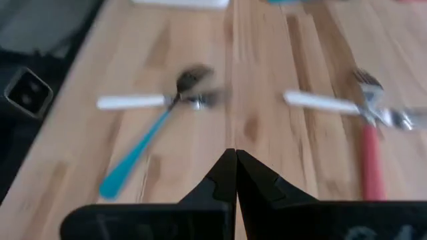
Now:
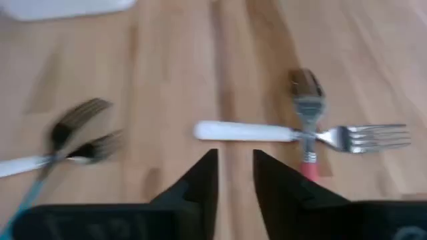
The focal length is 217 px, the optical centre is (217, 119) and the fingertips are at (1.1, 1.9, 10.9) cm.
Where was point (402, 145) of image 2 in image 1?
out of view
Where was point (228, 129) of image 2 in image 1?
[310, 98]
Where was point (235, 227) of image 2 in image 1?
[316, 164]
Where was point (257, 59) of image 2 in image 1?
[325, 57]
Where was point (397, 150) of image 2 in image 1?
out of view
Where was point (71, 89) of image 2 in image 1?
[181, 54]
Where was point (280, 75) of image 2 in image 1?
[342, 70]
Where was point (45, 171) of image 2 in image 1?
[171, 106]
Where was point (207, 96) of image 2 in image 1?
[290, 76]
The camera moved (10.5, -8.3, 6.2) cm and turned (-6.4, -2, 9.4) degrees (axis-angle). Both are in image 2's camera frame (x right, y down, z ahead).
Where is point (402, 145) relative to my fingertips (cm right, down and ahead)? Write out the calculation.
Match in image 1: out of view, so can't triangulate
Depth by eye ≈ 17.8 cm
Right of the camera ≈ 15.4 cm
Down from the camera ≈ 2.2 cm
Offset = (right, down, depth) - fingertips = (15.4, 2.2, 17.8) - (1.1, 1.9, 10.9) = (14.3, 0.3, 6.9) cm
Would closing now pinch that exact spot? no
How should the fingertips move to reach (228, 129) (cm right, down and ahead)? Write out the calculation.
Match in image 1: (310, 98)
Lens distortion: small
Without the rotation = (310, 98) rotated by (6.4, 2, -9.4) degrees = (314, 56)
Shift in x = 314 - 228 = 86 px
Pixels from centre = 314 - 217 = 97 px
Depth = (focal length * move right - pixels from centre * move ahead) / shift = (217 * 10.5 - 97 * 6.2) / 86 = (2278.5 - 601.4) / 86 = 1677.1 / 86 = 19.5 cm
Right of the camera = (x - centre x) * depth / focal length = (228 - 217) * 19.5 / 217 = 1.0 cm
Down from the camera = (y - centre y) * depth / focal length = (129 - 119) * 19.5 / 217 = 0.9 cm
Offset = (right, down, depth) - fingertips = (1.0, 0.9, 19.5) - (1.1, 1.9, 10.9) = (-0.1, -1.0, 8.6) cm
Would closing now pinch that exact spot? no
